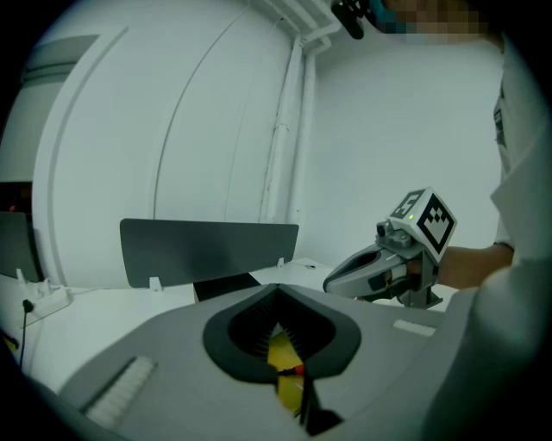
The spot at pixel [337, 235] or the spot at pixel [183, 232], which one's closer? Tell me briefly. The spot at pixel [183, 232].
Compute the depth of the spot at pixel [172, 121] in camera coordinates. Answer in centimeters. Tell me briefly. Maybe 35.8 cm.
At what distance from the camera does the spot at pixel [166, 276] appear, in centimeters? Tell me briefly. Approximately 35.1 cm.
